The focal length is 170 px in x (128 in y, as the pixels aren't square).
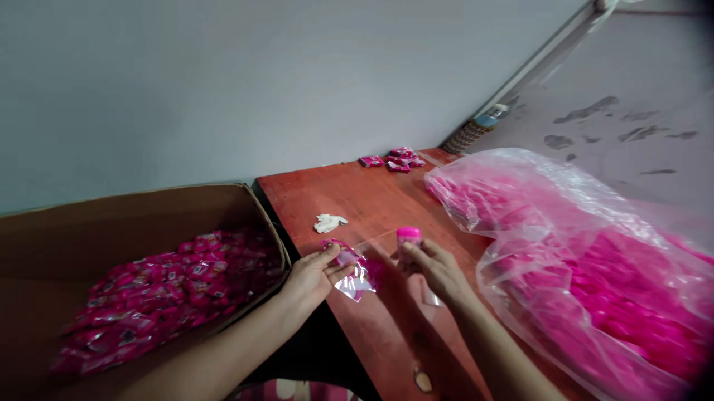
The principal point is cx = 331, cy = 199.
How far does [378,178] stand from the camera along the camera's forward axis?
0.55 meters

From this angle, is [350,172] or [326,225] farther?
[350,172]

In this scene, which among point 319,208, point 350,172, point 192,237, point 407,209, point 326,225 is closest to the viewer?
point 326,225

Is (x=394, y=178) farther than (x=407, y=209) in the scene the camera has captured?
Yes

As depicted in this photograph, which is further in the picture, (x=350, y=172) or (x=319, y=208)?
(x=350, y=172)

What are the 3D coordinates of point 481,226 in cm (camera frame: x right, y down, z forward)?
(36.4, 8.8, 42.1)

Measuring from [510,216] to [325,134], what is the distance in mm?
1045

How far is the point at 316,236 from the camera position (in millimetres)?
366

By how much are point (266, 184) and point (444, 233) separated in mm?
480

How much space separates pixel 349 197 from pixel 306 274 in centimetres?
27.7

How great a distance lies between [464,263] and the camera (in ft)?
1.26

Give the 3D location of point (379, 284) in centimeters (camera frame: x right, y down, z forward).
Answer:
(8.7, 20.6, 31.5)

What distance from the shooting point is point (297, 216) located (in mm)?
397

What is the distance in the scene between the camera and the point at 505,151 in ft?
1.29

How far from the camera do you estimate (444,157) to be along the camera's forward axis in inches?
28.48

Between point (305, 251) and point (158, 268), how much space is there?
0.55m

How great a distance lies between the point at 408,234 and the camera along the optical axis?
30.0 cm

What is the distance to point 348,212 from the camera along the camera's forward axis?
429 millimetres

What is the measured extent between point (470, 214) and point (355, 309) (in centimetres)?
39.9

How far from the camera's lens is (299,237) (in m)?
0.36

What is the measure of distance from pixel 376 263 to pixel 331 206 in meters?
0.19

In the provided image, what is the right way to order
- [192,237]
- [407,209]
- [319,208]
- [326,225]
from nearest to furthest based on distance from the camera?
[326,225] → [319,208] → [407,209] → [192,237]

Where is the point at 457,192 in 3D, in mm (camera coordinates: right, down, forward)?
(347, -27, 479)
